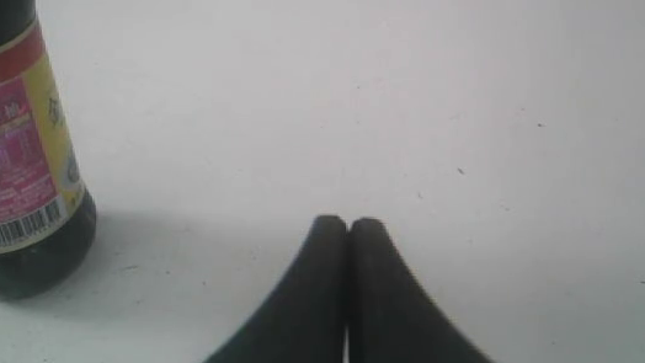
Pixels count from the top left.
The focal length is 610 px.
Query: How much more forward travel do the fingers need to be level with the bottle @ (5, 140) (cm)?
Result: Approx. 11.2 centimetres.
Query: Tell me the sideways distance I'd have to cover to line up with the bottle @ (5, 140). In cm, please.
Result: Left 12.8 centimetres.
